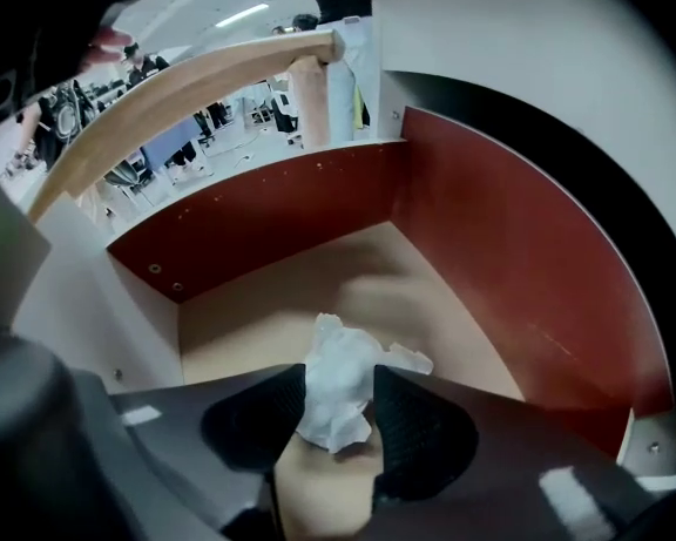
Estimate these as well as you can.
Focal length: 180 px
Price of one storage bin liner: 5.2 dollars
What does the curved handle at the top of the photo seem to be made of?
Light-coloured wood

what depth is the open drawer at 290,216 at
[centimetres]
roughly 15.7 cm

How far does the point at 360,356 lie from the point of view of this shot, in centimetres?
roughly 10.4 cm

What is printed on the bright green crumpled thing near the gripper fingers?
The crumpled thing near the gripper fingers is white, not bright green, and no print can be seen on it.

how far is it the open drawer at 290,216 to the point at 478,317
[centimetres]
roughly 20.6 cm

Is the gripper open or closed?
The gripper is partly open, with a gap between its two fingers.

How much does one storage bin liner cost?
One storage bin liner costs 5.2 dollars.

